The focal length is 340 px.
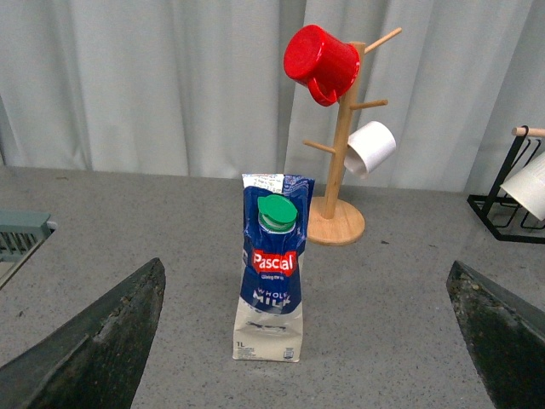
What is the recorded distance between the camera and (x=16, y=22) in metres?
0.567

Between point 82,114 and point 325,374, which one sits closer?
point 325,374

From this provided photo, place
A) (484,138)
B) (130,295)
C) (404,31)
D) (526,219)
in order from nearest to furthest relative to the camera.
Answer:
(130,295) → (404,31) → (526,219) → (484,138)

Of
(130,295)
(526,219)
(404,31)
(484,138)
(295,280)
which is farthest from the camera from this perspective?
(484,138)

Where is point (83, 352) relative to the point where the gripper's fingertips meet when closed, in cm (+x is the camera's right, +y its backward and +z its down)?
(-4.6, 3.8, 0.8)

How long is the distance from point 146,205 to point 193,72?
0.256 metres

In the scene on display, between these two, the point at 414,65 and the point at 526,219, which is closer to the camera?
the point at 414,65

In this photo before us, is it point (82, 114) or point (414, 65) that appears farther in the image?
point (82, 114)

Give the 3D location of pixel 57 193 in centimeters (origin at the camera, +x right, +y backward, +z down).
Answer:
(-40.4, -63.4, -3.1)

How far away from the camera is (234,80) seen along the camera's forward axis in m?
0.606

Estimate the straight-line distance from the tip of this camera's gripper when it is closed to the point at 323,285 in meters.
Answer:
0.391

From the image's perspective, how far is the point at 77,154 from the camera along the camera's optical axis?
70.5 cm

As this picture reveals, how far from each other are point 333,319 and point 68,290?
1.143 ft

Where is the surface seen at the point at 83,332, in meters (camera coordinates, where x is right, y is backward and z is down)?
(-0.038, -0.068, 0.025)

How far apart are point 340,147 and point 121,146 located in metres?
0.443

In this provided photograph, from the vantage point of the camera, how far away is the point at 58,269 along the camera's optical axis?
0.477 meters

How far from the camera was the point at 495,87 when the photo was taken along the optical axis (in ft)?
1.966

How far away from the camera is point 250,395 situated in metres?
0.345

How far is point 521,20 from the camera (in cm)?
54.4

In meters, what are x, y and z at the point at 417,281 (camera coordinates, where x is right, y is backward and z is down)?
(0.212, -0.495, 0.104)

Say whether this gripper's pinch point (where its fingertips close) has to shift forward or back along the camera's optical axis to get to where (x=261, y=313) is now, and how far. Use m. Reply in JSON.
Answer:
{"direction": "forward", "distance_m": 0.203}

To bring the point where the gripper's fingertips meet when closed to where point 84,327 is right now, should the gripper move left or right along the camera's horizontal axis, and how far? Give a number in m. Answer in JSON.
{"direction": "left", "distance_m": 0.049}

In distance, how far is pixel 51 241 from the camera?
0.526 m

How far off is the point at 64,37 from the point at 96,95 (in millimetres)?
103

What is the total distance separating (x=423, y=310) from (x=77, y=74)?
695mm

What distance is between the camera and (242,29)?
1.831 ft

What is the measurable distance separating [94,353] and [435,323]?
0.457 m
